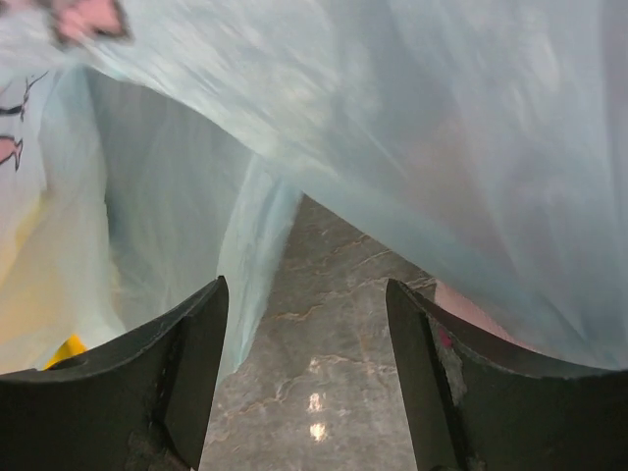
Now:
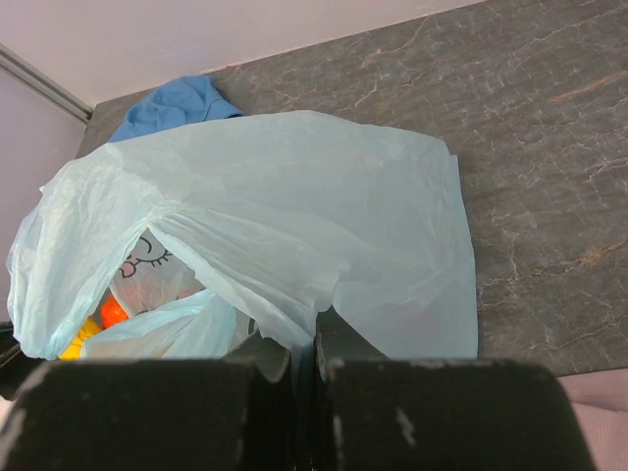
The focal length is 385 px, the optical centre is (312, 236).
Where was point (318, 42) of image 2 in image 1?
out of view
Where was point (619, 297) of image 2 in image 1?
out of view
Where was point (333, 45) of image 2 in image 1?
out of view
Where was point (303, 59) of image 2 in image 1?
out of view
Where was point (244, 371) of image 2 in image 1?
on the gripper
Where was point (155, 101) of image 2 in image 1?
out of view
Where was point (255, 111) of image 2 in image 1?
out of view
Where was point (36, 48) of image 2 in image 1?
out of view
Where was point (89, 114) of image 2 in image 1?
out of view
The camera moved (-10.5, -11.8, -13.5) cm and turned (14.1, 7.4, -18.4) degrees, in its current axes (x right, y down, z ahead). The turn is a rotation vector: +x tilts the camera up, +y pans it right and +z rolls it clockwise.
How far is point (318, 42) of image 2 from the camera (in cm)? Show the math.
In image 1: out of view, so can't triangulate
Depth ≈ 57.2 cm
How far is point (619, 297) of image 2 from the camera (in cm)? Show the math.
In image 1: out of view, so can't triangulate
Depth ≈ 30.5 cm
